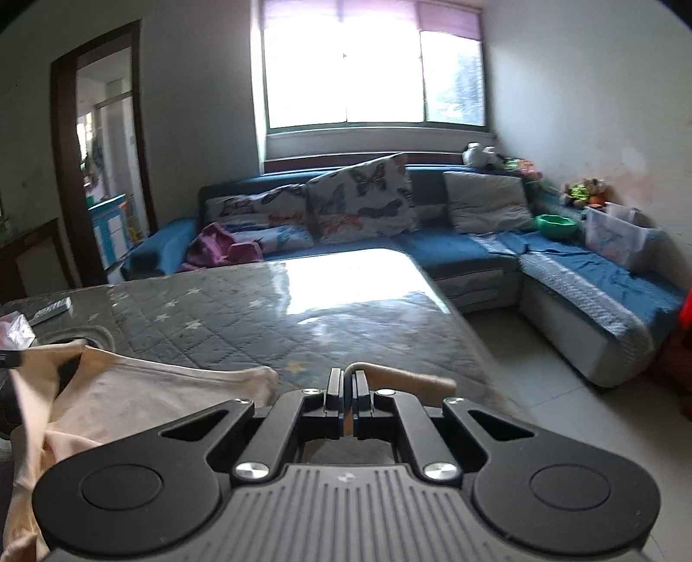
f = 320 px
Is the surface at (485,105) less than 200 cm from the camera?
nope

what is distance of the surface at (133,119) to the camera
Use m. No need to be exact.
It's roughly 1.56 m from the lens.

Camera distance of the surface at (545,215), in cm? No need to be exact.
The surface at (545,215) sits about 172 cm away.

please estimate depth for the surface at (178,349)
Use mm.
I'd estimate 373 mm.

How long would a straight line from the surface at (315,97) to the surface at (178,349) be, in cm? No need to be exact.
267 cm or so.

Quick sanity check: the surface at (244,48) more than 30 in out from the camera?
yep

